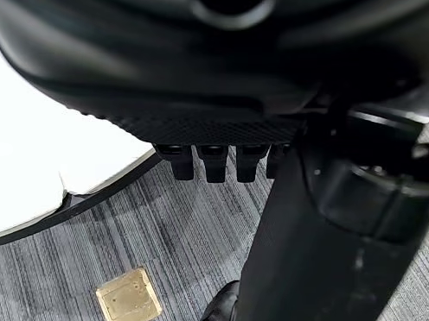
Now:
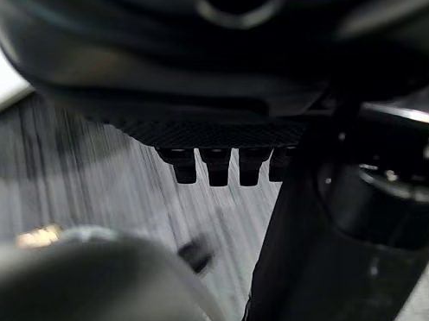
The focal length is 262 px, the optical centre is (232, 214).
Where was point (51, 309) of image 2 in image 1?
out of view
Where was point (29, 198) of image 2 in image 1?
[101, 240]
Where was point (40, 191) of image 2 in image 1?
[111, 231]
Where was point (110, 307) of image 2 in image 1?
out of view
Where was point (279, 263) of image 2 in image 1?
on the gripper
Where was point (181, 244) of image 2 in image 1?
hidden
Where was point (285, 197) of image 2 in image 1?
on the gripper
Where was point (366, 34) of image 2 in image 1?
on the gripper
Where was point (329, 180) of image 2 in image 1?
on the gripper
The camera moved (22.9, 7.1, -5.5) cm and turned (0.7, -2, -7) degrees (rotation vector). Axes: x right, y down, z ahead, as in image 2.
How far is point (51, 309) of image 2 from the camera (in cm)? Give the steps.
In image 1: out of view, so can't triangulate
Depth by eye ≈ 13.5 cm
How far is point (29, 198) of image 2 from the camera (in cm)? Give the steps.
In image 1: (101, 240)
Lens distortion: small
Corrected for the turn = (101, 240) rotated by (-0.7, 2, 7) degrees = (110, 227)
Parallax in x = 110 − 29 = 81 px
Pixels from centre = 110 − 232 = -122 px
Depth = (focal length × move right − pixels from centre × move ahead) / parallax = (262 × 22.9 − (-122) × (-5.5)) / 81 = (5999.8 − 671) / 81 = 5328.8 / 81 = 65.8 cm
